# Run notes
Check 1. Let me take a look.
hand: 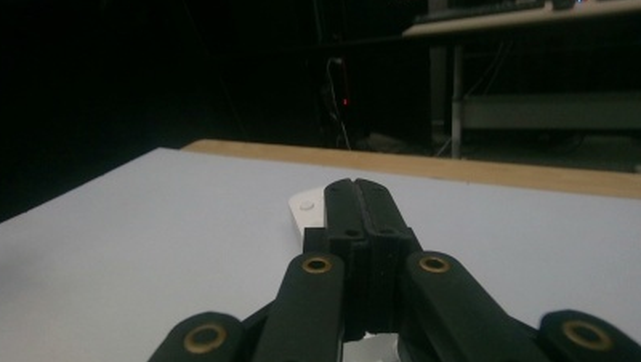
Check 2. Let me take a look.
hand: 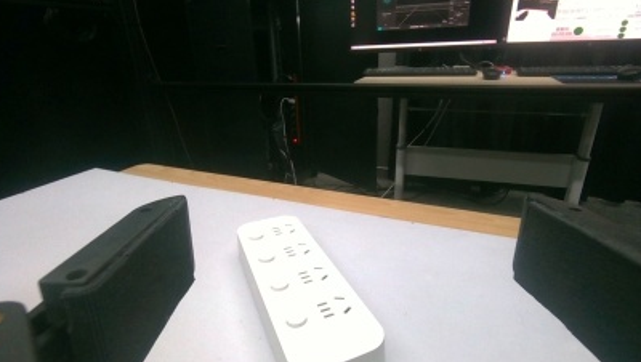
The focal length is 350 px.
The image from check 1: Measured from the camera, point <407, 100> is 208.5 centimetres away.
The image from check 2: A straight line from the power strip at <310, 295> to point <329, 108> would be 201.2 centimetres long.
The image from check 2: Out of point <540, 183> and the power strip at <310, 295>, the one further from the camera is point <540, 183>.
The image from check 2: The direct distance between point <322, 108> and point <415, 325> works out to 203.5 centimetres.
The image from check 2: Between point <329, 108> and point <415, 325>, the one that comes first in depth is point <415, 325>.
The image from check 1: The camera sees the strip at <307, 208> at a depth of 36.0 centimetres.
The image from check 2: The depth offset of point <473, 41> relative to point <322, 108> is -72.1 centimetres.
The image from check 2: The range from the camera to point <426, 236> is 40.7 centimetres.
